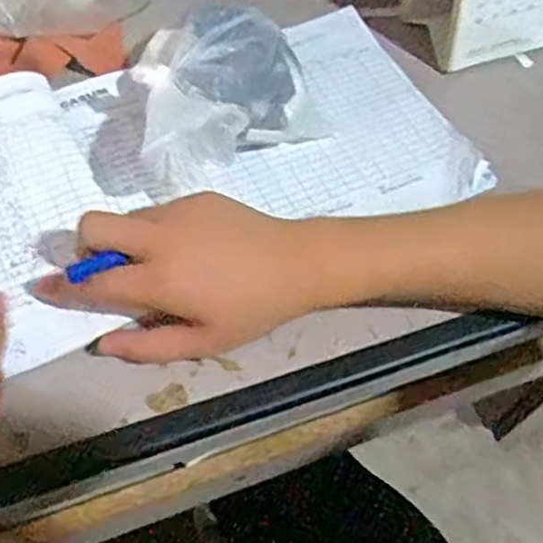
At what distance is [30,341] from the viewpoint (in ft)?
1.348

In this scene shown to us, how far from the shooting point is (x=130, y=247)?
15.45 inches

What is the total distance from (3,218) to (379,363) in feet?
0.845

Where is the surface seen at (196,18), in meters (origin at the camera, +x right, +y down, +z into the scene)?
(-0.054, -0.182, 0.497)

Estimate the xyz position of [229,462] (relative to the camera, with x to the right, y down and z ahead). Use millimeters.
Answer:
(-30, 135, 501)

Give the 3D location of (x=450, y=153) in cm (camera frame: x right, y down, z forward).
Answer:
(13.5, -8.9, 52.8)

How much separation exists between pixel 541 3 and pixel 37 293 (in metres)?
0.477

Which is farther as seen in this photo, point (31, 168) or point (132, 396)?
point (31, 168)

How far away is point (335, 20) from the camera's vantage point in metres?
0.596

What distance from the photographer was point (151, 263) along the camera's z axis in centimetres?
39.1

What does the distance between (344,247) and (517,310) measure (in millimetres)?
122

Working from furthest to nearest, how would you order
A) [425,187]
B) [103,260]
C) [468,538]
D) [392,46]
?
[468,538] > [392,46] > [425,187] > [103,260]

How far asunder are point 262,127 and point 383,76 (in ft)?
0.485

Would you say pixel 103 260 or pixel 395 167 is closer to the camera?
pixel 103 260

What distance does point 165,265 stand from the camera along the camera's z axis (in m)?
0.391

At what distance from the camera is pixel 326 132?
522 millimetres

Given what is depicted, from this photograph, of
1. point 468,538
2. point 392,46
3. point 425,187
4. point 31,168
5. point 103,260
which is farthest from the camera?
point 468,538

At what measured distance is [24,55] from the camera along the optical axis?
533mm

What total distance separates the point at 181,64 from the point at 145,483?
29.0 centimetres

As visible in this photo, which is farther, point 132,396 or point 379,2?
point 379,2

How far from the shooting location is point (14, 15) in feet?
1.695

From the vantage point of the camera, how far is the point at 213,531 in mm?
671

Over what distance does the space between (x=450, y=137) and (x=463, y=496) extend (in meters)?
0.904
